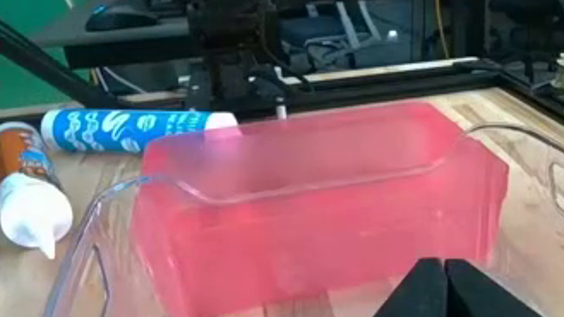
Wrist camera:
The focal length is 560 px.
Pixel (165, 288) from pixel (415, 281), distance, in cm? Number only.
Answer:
29.9
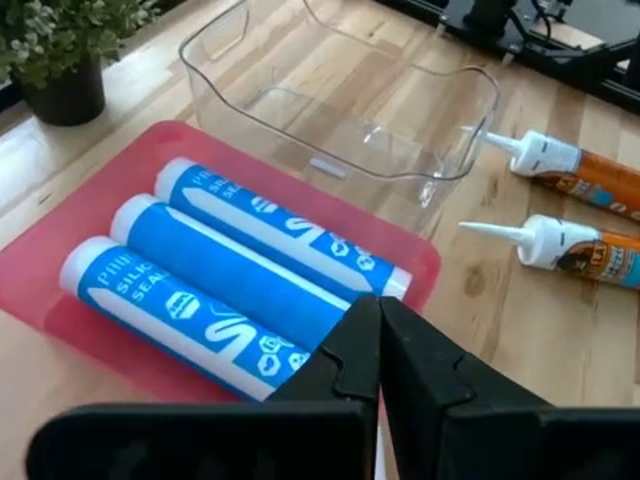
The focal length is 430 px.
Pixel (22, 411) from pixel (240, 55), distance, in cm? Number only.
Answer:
43.7
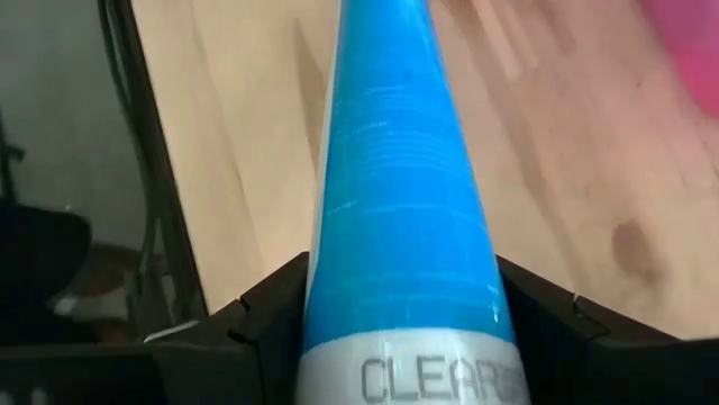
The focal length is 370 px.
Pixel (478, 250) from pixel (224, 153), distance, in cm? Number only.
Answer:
20.2
